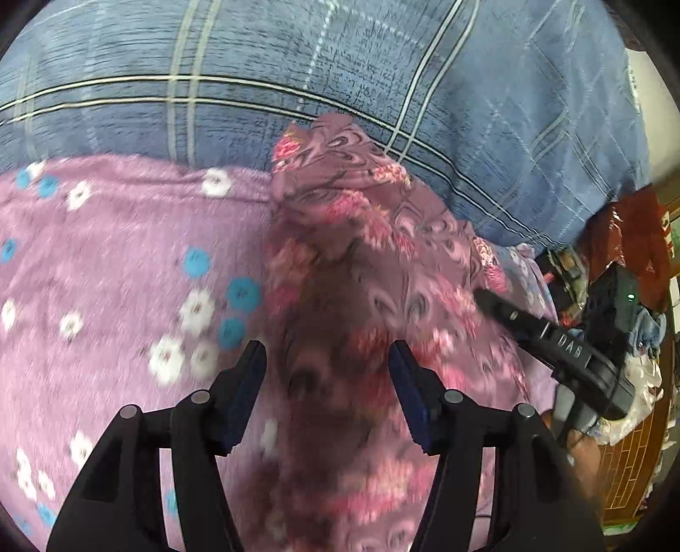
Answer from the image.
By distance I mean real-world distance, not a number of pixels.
the point at (131, 350) distance from the point at (156, 390):
2.7 cm.
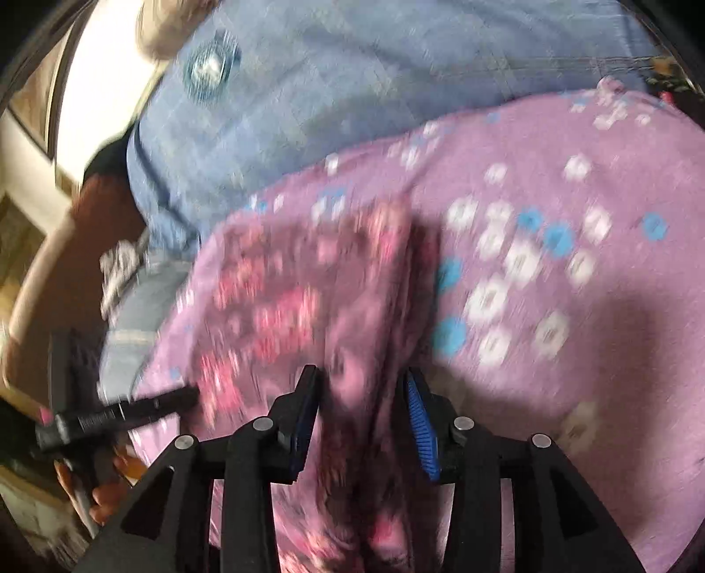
the point at (529, 244) distance from the point at (261, 155):
41.5 cm.
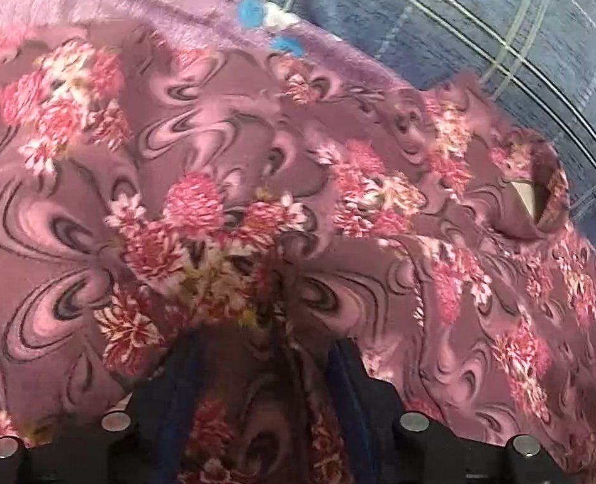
the point at (106, 380) distance from the point at (95, 354):
0.9 cm.
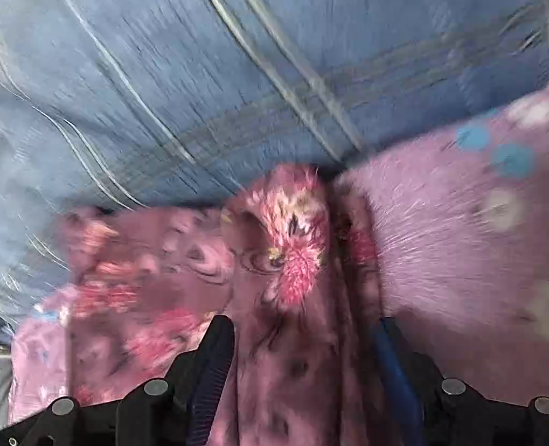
the point at (542, 114) distance from the point at (523, 68):
2.6 cm.
